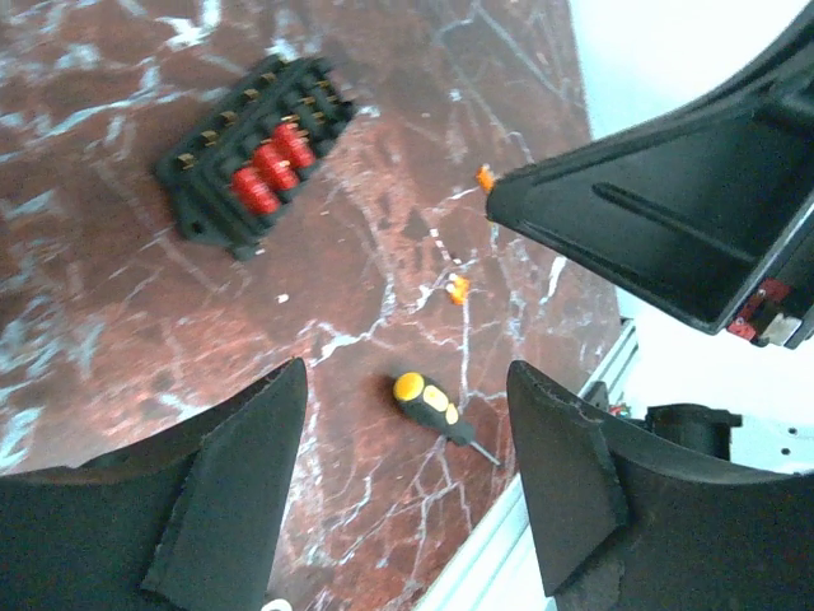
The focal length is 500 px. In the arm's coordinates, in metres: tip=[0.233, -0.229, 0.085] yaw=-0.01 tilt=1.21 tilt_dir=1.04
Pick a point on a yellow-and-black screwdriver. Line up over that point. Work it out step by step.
Yellow-and-black screwdriver: at (422, 400)
Spot straight below the gripper: (212, 360)
Offset right in the picture: about 0.116 m
Offset up in the picture: about -0.026 m
Picture right, in the arm's axes = (cos(yaw), sin(yaw)) = (cos(-0.01), sin(-0.01)) = (1.000, -0.010)
Picture up, in the arm's axes = (-sin(yaw), cos(yaw)) = (0.010, 1.000)
Move = offset right * picture right + offset up * picture up = 0.116 * (1.000, -0.010) + (-0.026) * (0.010, 1.000) = (0.116, -0.027) m
New position = tip + move = (0.233, -0.229) + (0.116, -0.027) = (0.349, -0.256) m
Distance to move = sqrt(0.116^2 + (-0.027)^2) = 0.119 m
Lined up already (within 0.02 m)? 0.119 >= 0.02, so no
